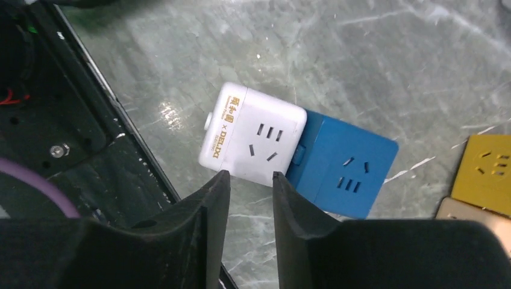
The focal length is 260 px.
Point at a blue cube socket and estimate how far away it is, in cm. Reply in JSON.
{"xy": [339, 167], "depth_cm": 16.5}
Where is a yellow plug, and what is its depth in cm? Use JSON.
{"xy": [481, 189], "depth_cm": 20.4}
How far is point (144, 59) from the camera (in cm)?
20.7
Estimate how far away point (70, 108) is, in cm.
20.4
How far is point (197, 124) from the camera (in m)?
0.219
